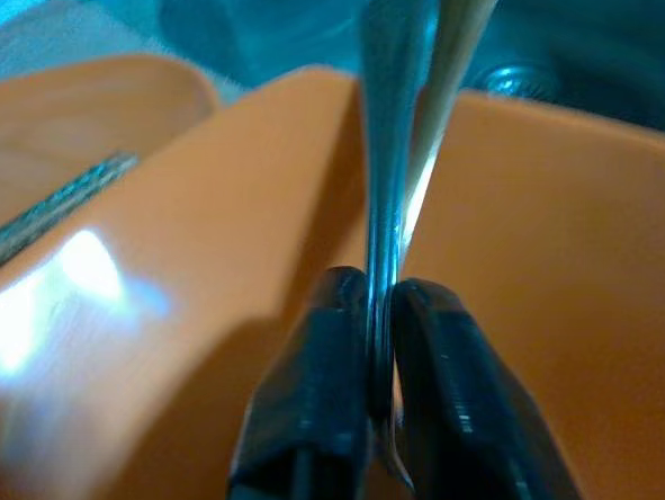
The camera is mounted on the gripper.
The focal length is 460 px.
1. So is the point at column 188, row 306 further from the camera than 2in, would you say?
Yes
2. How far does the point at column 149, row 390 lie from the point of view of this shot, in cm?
The point at column 149, row 390 sits about 11.0cm away.
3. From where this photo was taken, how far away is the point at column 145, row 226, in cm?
Depth: 11.8cm.
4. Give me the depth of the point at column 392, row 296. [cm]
9.5cm, roughly.
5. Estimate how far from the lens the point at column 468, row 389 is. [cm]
It's 6.4cm away.
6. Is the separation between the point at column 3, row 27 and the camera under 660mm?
Yes
